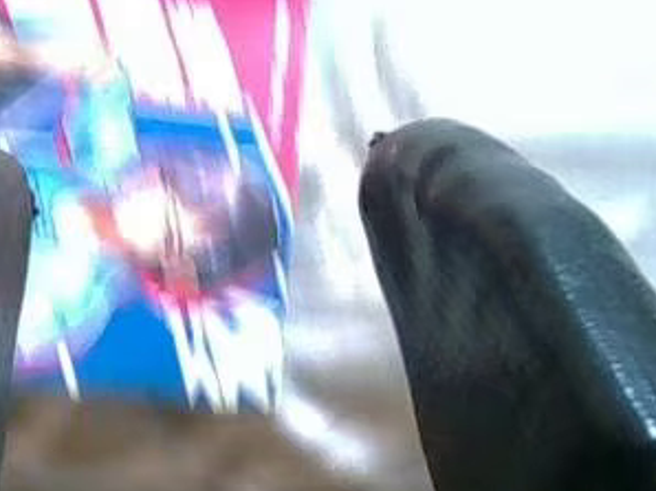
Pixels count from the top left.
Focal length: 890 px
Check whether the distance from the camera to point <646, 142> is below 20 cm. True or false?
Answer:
False
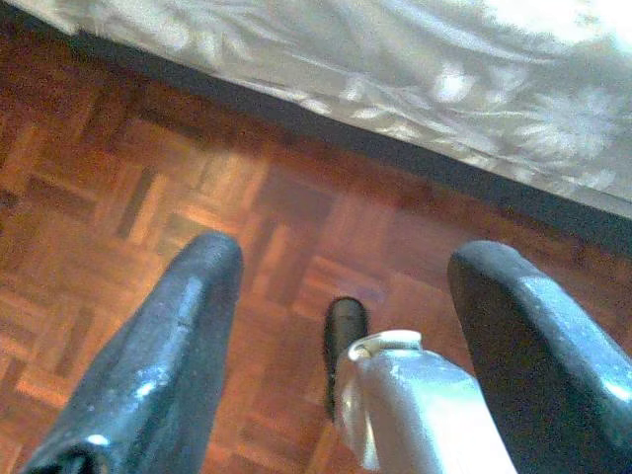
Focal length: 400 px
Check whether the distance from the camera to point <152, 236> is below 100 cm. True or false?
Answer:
True
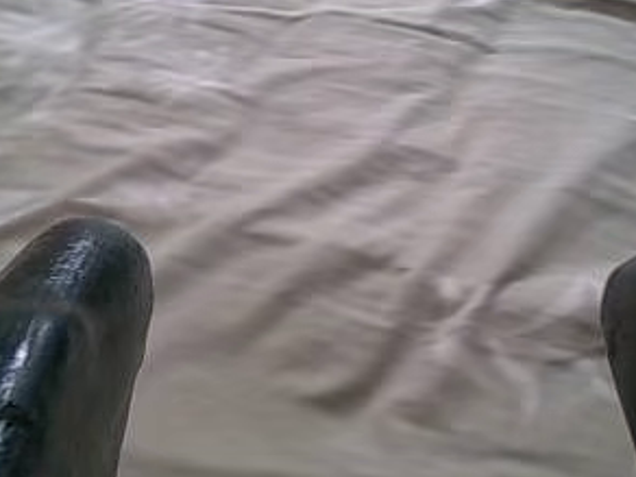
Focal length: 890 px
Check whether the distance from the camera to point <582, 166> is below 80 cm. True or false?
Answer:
True
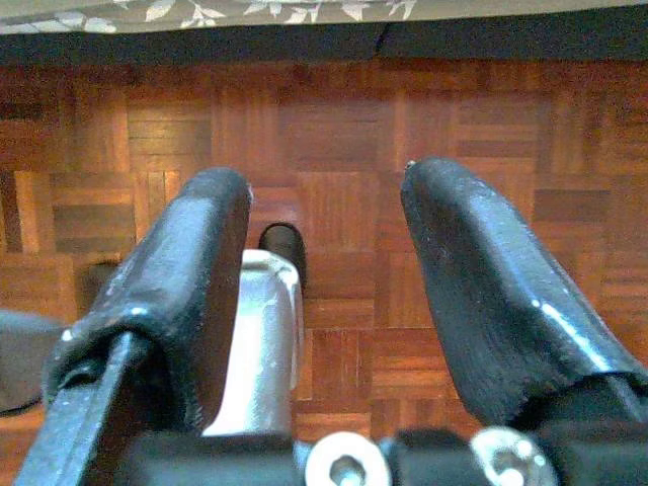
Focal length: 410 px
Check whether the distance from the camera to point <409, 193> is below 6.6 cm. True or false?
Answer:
False
